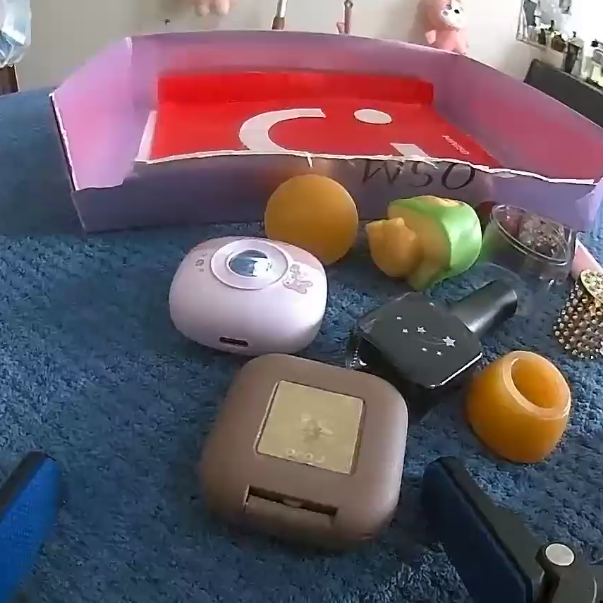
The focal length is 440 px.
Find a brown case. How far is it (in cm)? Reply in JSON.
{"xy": [304, 447], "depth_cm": 10.0}
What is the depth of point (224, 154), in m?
0.16
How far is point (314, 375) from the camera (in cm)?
11.5
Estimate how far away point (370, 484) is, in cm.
9.2
